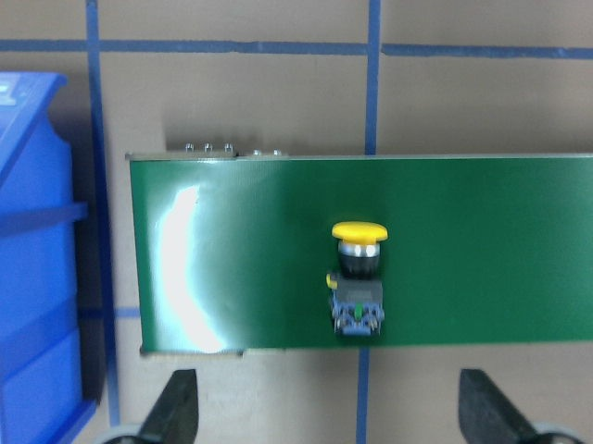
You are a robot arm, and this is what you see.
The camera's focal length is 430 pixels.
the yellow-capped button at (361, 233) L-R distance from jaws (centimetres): right: 3.6
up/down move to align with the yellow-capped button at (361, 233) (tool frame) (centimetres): up: 3.1
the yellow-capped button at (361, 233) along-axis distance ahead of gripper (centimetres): 17.5
